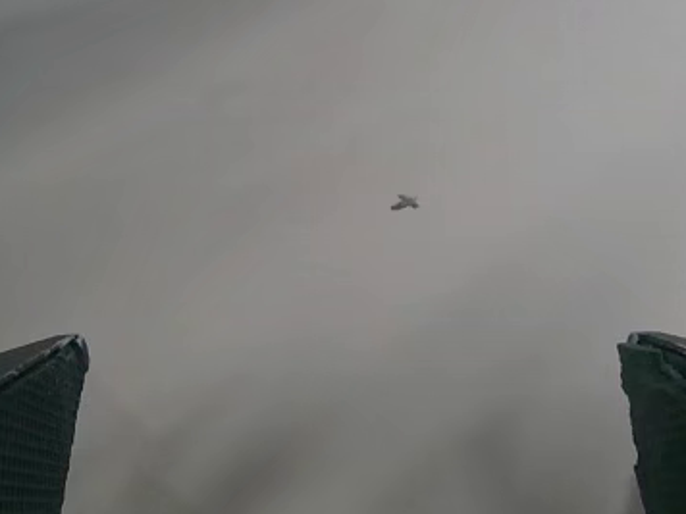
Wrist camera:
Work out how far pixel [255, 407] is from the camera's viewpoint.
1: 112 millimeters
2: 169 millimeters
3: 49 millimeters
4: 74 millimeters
2
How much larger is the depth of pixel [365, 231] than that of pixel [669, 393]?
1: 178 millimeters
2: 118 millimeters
2
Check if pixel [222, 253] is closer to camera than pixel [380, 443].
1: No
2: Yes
1
